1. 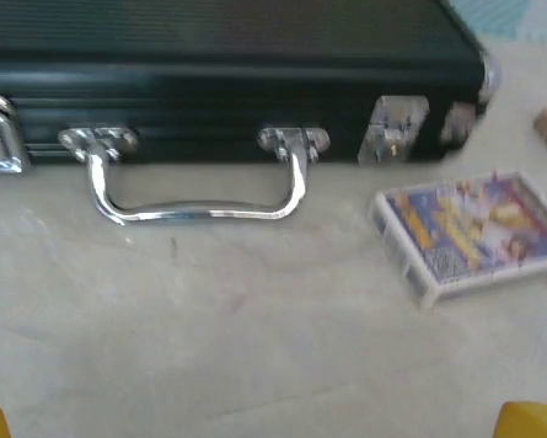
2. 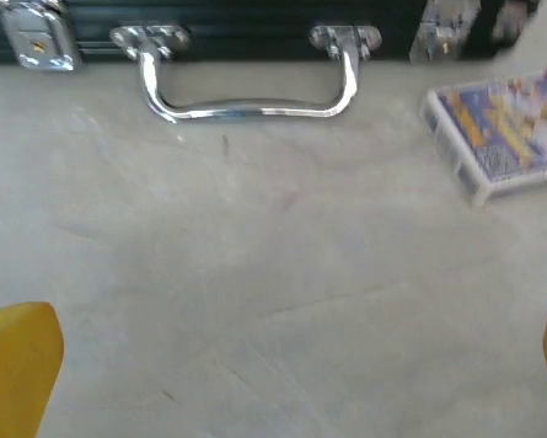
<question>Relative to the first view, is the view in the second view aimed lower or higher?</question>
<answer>Lower</answer>
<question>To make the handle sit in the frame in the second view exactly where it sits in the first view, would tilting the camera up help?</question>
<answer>Yes</answer>
